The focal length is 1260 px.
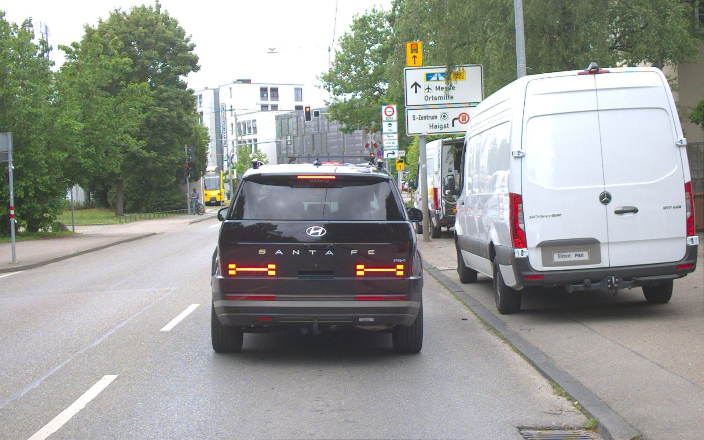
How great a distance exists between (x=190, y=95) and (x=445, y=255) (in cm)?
4333

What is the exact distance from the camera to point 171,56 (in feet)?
225

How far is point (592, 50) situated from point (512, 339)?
16.6 m

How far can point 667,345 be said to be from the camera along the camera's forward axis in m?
11.3

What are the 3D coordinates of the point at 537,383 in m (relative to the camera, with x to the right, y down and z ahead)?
(1.50, 1.33, 10.03)

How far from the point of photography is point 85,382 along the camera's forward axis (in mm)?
9746

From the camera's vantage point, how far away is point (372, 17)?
234 ft

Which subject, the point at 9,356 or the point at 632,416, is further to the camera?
the point at 9,356

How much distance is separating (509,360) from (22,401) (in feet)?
14.4

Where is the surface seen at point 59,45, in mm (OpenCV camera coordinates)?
(-9662, -5632, 41883)

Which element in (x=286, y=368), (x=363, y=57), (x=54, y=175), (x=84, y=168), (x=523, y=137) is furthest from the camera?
(x=363, y=57)

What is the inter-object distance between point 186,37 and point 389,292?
60239mm

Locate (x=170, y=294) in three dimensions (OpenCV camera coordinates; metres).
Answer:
(-2.53, 1.11, 17.76)

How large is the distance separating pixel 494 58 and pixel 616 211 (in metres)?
21.8

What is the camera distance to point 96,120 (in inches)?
1813

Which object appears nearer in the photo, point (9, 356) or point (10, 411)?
point (10, 411)

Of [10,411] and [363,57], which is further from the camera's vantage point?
[363,57]

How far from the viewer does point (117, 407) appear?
871 cm

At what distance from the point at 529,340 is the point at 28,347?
4898 millimetres

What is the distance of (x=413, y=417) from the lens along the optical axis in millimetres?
8627

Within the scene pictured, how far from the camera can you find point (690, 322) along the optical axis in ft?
42.4

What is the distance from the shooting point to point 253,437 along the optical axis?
7847 millimetres

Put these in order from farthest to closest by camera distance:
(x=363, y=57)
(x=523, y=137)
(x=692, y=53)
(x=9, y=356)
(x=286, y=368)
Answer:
(x=363, y=57)
(x=692, y=53)
(x=523, y=137)
(x=9, y=356)
(x=286, y=368)
